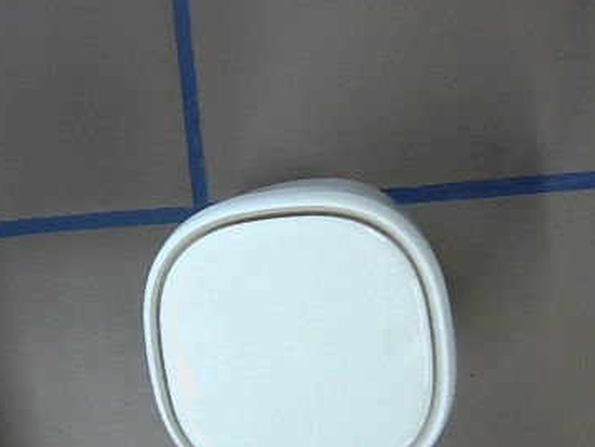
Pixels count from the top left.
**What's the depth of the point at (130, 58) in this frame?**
~17.6 in

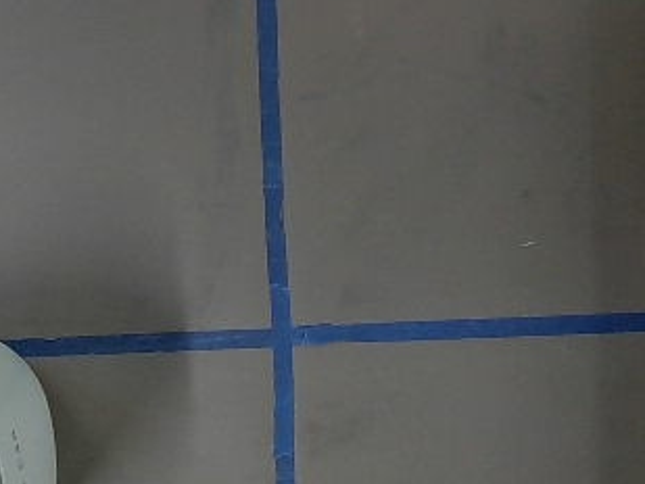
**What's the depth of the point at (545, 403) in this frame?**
~19.5 in

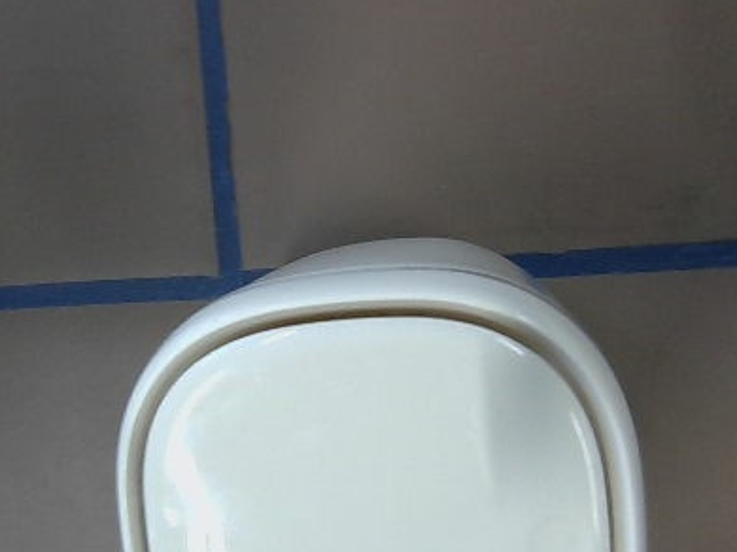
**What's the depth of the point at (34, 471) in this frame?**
~14.5 in

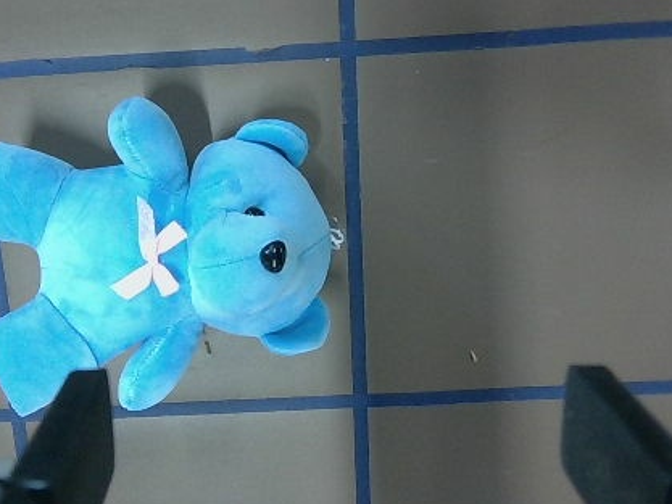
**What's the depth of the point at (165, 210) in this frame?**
~16.4 in

